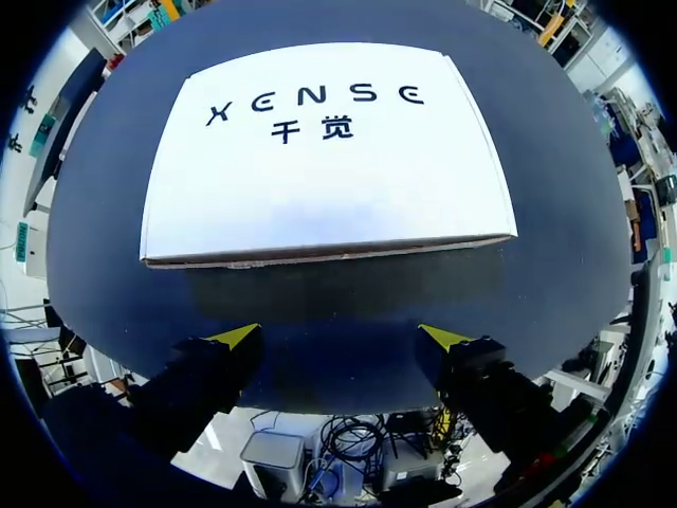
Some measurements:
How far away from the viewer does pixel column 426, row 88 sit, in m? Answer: 0.099 meters
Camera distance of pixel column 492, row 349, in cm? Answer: 6.4 centimeters
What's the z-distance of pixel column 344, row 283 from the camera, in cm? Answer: 12.5 centimeters
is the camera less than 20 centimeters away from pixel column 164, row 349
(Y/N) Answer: Y
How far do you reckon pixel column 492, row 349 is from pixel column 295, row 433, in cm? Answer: 98.4 centimeters
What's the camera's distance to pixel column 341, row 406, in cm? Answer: 11.7 centimeters
